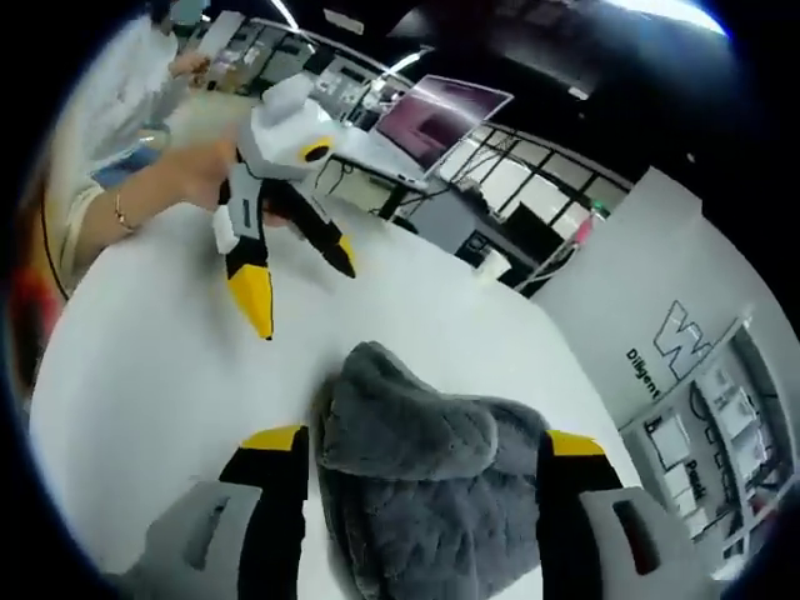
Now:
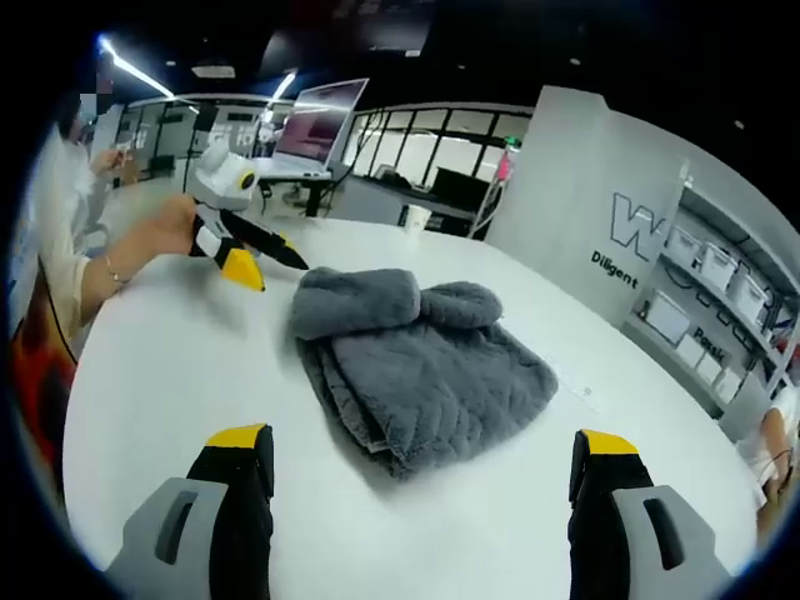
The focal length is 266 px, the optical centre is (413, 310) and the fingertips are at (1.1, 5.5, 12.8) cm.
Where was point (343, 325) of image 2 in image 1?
[386, 473]
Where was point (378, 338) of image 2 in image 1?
[421, 489]
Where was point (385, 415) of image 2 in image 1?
[397, 579]
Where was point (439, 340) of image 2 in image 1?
[482, 491]
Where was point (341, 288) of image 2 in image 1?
[403, 423]
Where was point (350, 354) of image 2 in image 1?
[382, 509]
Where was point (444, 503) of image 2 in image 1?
out of view
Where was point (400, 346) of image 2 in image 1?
[442, 503]
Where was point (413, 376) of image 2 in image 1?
[449, 557]
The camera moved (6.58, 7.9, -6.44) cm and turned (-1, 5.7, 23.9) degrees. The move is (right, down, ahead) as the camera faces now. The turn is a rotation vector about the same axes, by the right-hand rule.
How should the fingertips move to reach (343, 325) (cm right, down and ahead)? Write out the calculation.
Same point in image 1: (386, 473)
Lens distortion: too large to triangulate
Depth ≈ 21.4 cm
Right of the camera ≈ -5.8 cm
Down from the camera ≈ 1.2 cm
Offset = (right, down, depth) − fingertips = (-5.8, 1.2, 21.4) − (1.1, 5.5, 12.8) = (-6.9, -4.3, 8.6) cm
Would the fingertips close on that exact spot? no
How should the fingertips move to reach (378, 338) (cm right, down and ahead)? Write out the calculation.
Same point in image 1: (421, 489)
Lens distortion: too large to triangulate
Depth ≈ 22.7 cm
Right of the camera = (x − centre x) × depth ÷ focal length = (378 − 413) × 22.7 ÷ 266 = -3.0 cm
Down from the camera = (y − centre y) × depth ÷ focal length = (338 − 310) × 22.7 ÷ 266 = 2.4 cm
Offset = (right, down, depth) − fingertips = (-3.0, 2.4, 22.7) − (1.1, 5.5, 12.8) = (-4.1, -3.1, 9.9) cm
Would the fingertips close on that exact spot? no
